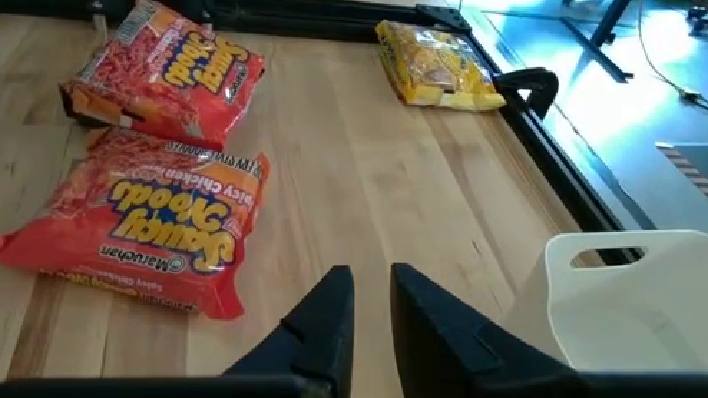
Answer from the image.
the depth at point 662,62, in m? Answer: approx. 3.080 m
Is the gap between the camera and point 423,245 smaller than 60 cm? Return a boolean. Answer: true
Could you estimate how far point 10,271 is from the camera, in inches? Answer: approx. 10.4 in
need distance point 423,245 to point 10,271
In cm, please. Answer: approx. 27.1 cm
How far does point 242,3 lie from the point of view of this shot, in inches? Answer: approx. 21.3 in
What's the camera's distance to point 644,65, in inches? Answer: approx. 117.4 in
